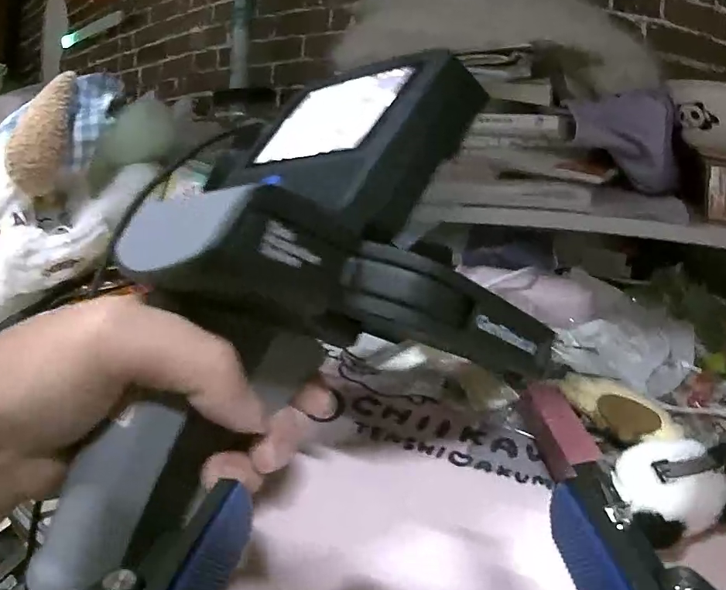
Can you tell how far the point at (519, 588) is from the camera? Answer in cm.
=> 13.3 centimeters
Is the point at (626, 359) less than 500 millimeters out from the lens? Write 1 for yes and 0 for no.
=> 1
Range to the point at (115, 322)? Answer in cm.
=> 10.7 centimeters
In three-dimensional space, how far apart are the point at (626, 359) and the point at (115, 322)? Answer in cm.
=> 28.4 centimeters
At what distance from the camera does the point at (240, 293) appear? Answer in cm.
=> 10.5 centimeters
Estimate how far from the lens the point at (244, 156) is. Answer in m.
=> 0.176 meters
